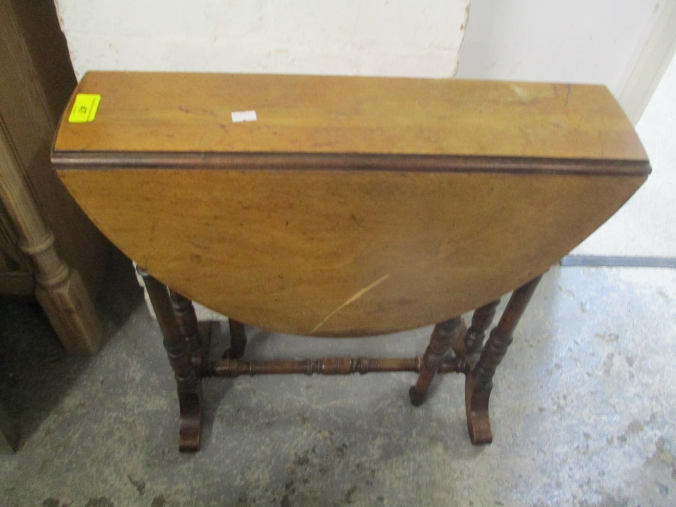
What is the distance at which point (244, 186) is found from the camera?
76cm

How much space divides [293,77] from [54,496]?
111 centimetres

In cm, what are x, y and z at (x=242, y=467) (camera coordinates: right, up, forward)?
(-24, -54, 126)

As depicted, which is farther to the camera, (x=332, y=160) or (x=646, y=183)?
(x=646, y=183)

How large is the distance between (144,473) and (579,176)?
118cm

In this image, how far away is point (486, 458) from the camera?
1313mm

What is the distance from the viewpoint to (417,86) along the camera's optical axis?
0.90 metres

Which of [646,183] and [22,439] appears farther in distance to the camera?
[646,183]

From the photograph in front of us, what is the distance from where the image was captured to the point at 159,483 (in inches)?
48.2

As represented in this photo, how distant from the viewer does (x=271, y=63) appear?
1070mm

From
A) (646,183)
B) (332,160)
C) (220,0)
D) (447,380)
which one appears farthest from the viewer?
(646,183)

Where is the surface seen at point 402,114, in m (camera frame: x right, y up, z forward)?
(0.11, 0.23, 0.84)

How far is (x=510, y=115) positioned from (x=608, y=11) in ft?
2.56

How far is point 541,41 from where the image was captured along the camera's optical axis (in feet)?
4.48

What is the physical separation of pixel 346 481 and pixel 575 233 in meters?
0.82

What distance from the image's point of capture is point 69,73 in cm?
136

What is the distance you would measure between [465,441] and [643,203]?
139cm

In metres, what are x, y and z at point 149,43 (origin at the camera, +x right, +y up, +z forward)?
(-0.39, 0.43, 1.02)

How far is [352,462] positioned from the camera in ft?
4.22

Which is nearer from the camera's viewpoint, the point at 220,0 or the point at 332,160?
the point at 332,160

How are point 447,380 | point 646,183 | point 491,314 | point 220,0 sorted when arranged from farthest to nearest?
1. point 646,183
2. point 447,380
3. point 491,314
4. point 220,0

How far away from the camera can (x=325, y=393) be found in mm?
1426

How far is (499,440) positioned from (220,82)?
113cm
